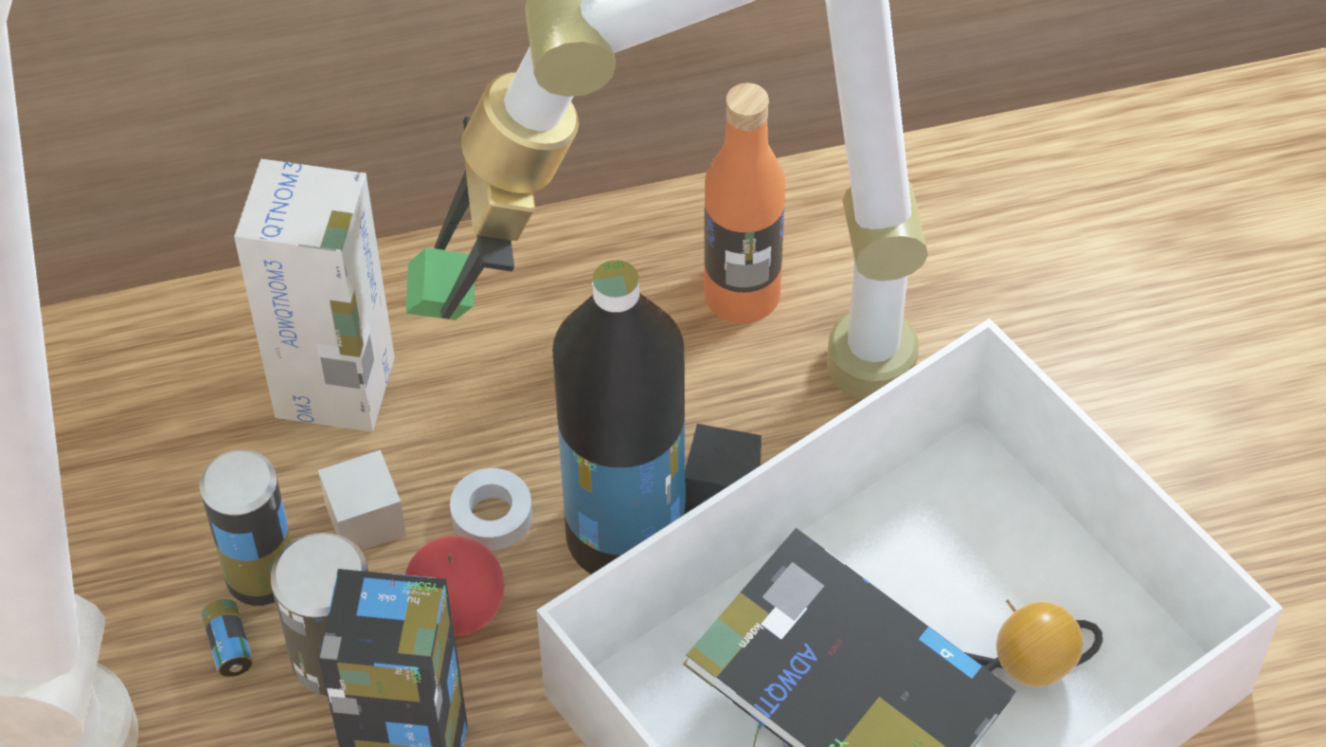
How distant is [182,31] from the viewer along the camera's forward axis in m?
2.010

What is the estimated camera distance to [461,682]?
1913 millimetres

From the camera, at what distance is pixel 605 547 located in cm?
192.0

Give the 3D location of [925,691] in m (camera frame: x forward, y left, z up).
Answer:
(1.822, -0.178, -0.215)

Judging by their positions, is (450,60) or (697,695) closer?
(697,695)

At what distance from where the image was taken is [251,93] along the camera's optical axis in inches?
82.00

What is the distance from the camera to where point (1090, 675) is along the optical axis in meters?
1.908

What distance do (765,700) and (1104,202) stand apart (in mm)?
576

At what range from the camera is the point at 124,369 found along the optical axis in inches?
81.48

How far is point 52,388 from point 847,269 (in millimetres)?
622

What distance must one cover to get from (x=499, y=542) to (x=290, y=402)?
197 millimetres

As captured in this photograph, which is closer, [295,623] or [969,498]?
[295,623]

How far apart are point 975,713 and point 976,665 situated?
3.5 cm

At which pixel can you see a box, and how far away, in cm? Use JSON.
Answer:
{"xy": [392, 662], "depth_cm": 169.3}

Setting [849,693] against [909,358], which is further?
[909,358]

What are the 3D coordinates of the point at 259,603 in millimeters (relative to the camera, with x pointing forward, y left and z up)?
(1941, 291, -166)

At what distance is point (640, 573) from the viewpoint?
6.096ft

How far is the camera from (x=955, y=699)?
182.3 centimetres

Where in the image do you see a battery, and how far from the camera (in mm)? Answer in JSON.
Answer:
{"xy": [227, 638], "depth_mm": 1905}
